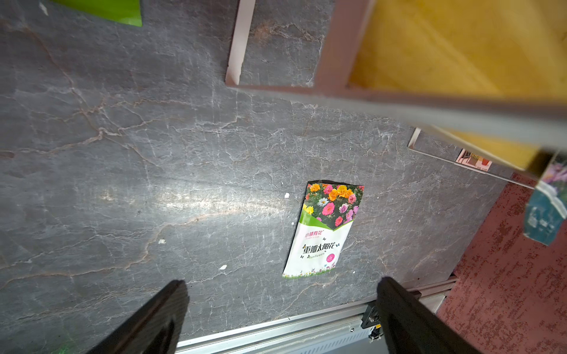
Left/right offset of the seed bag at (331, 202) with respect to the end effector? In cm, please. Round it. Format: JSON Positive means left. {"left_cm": -7}
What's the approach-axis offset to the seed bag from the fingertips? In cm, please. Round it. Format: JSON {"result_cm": 17}
